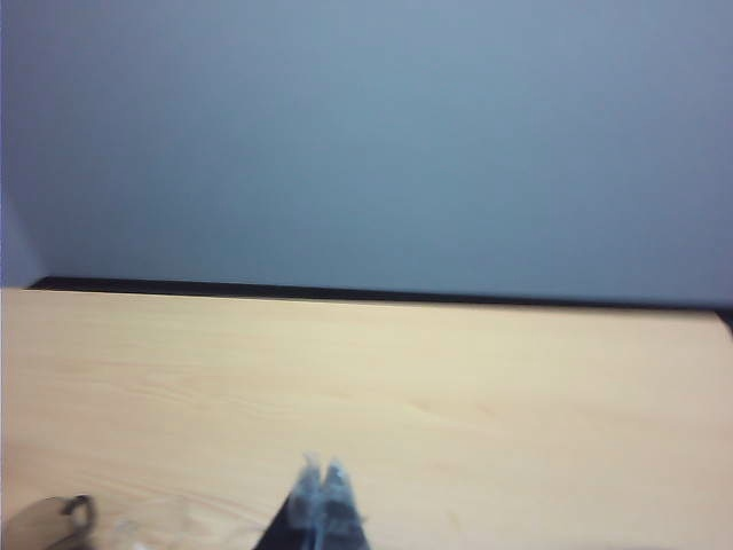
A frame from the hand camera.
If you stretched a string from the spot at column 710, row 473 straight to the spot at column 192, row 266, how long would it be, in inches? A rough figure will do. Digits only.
76

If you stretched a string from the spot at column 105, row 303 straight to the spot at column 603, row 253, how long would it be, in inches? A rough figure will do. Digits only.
46

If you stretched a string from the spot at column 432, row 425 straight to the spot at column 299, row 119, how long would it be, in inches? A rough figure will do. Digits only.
40

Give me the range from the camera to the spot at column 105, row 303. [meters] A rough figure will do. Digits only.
0.86

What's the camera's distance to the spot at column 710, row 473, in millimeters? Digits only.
468

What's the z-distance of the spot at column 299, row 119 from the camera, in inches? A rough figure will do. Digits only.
53

